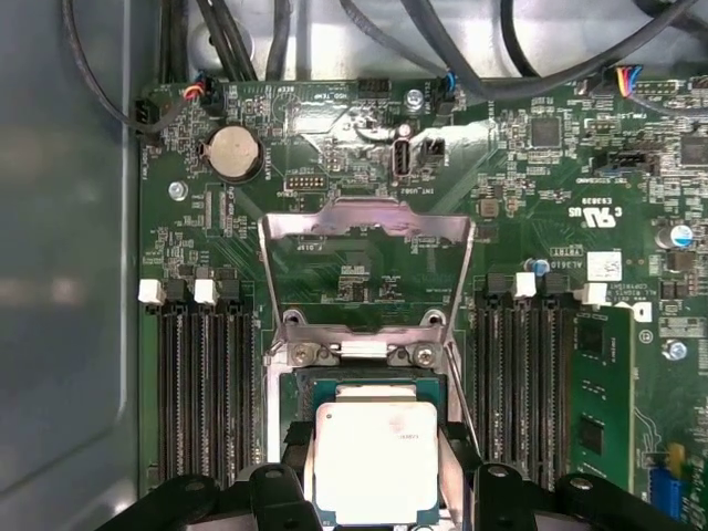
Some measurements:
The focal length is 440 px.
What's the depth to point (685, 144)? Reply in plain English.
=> Somewhere near 16.9cm.
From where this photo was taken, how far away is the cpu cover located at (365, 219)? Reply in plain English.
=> The depth is 17.2cm.
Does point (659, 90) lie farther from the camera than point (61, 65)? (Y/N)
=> Y
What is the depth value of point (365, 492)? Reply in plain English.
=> Close to 15.1cm.
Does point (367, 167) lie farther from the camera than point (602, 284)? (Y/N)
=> Y
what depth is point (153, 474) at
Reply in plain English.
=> The depth is 17.3cm.
